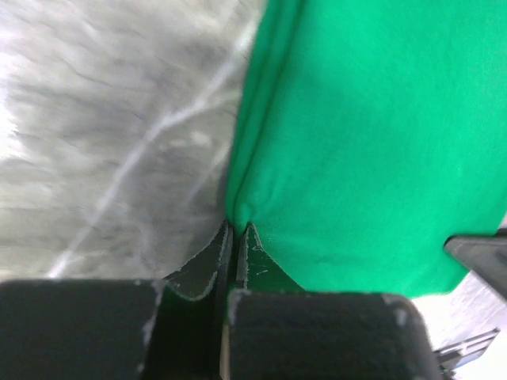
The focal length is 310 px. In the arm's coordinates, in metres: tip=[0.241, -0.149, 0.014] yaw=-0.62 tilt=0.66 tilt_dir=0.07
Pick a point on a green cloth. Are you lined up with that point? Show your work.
Green cloth: at (368, 157)
Going straight down, the gripper lands at: (238, 227)
Offset right in the picture ~ 0.076 m
Offset up in the picture ~ 0.024 m
Picture right, in the arm's axes = (cos(yaw), sin(yaw)) = (cos(-0.62), sin(-0.62)) = (0.814, -0.581)
Picture up, in the arm's axes = (-sin(yaw), cos(yaw)) = (0.581, 0.814)
Move = offset right * picture right + offset up * picture up = 0.076 * (0.814, -0.581) + 0.024 * (0.581, 0.814) = (0.076, -0.025) m
New position = tip + move = (0.241, -0.149) + (0.076, -0.025) = (0.317, -0.174) m
Distance to move = sqrt(0.076**2 + (-0.025)**2) = 0.080 m
Lined up (within 0.02 m)? 0.080 >= 0.02, so no
